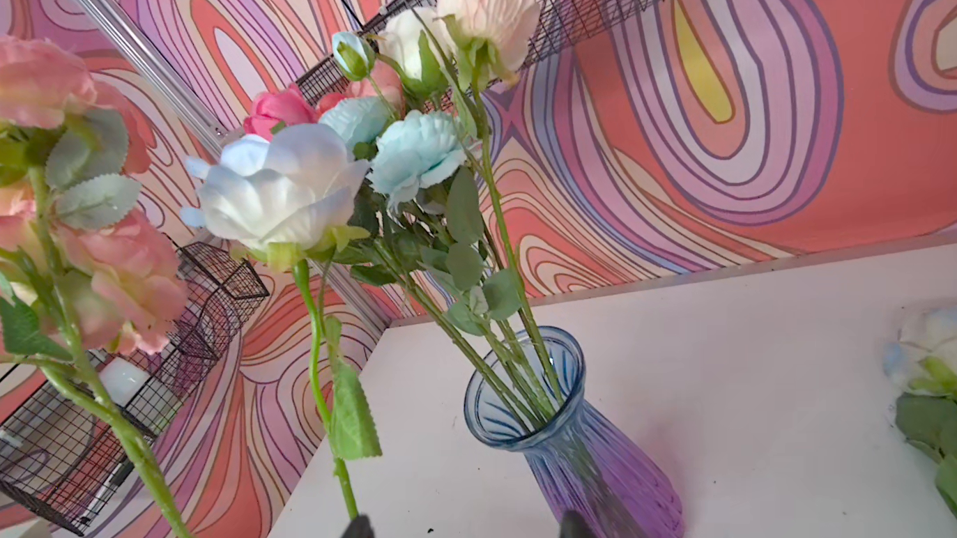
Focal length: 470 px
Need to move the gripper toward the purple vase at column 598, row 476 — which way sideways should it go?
right

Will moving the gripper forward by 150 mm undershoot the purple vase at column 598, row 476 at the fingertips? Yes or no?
yes

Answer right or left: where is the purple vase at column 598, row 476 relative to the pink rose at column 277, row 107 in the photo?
right

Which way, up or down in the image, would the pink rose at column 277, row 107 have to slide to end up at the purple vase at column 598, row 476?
down

